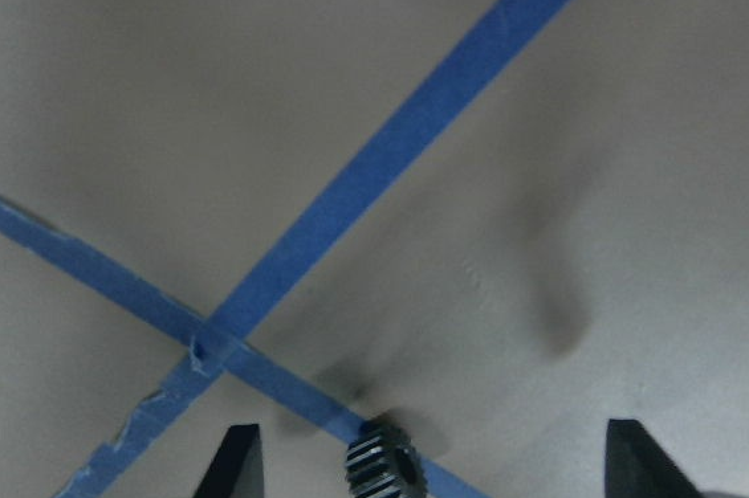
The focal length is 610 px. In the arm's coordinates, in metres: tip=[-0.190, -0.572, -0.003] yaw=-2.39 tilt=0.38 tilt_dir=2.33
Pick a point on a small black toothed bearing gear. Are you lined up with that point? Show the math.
Small black toothed bearing gear: pixel (386, 478)
Spot straight below the gripper: (429, 429)
Error right in the picture ≈ -0.011 m
Error up in the picture ≈ 0.004 m
Picture right, in the arm's axes = (cos(yaw), sin(yaw)) = (cos(-2.39), sin(-2.39)) = (-0.731, -0.683)
Picture up, in the arm's axes = (-sin(yaw), cos(yaw)) = (0.683, -0.731)
Move = error right × picture right + error up × picture up = -0.011 × (-0.731, -0.683) + 0.004 × (0.683, -0.731) = (0.011, 0.005) m
New position = tip + move = (-0.190, -0.572) + (0.011, 0.005) = (-0.179, -0.567) m
Distance to move = √(0.011² + 0.005²) = 0.012 m
Lined up (within 0.02 m)? 0.012 < 0.02, so yes
